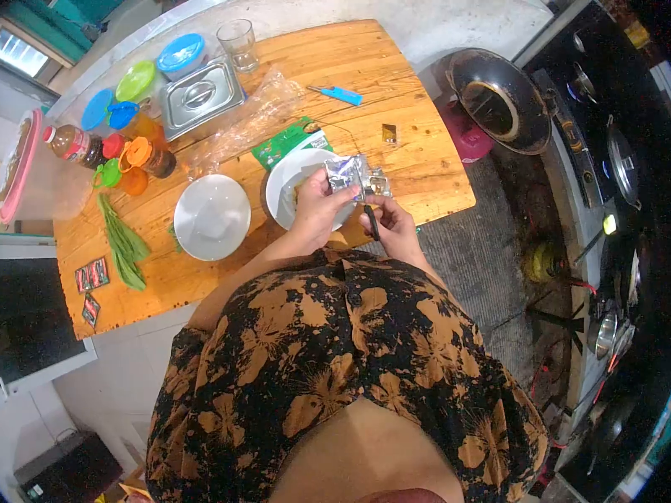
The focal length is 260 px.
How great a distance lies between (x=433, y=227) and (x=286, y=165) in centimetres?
107.9

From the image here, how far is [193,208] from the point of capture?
453 mm

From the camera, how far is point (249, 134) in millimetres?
475

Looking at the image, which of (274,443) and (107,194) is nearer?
(274,443)

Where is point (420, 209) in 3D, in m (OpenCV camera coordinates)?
(0.176, -0.087, 0.508)

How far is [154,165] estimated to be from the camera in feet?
1.35

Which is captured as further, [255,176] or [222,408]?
[255,176]

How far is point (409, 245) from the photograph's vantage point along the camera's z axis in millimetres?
361

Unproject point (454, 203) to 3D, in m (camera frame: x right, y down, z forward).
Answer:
(0.260, -0.104, 0.512)

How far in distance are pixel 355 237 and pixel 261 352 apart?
343 mm

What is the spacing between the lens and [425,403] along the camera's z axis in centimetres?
17.9

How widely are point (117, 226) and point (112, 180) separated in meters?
0.13

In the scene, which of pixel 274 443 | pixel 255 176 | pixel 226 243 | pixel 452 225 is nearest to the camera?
pixel 274 443

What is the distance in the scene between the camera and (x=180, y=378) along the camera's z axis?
210 millimetres

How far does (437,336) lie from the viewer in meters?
0.21

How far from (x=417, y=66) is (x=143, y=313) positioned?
1.21 m

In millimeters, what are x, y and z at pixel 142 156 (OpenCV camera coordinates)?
(-371, -189, 373)

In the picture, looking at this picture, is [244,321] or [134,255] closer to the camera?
[244,321]

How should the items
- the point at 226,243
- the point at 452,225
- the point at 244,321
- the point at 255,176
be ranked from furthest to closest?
the point at 452,225 > the point at 255,176 > the point at 226,243 > the point at 244,321

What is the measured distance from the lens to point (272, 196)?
1.457ft

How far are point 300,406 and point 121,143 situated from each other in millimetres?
596

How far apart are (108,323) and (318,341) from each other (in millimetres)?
634

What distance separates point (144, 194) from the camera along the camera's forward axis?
473mm
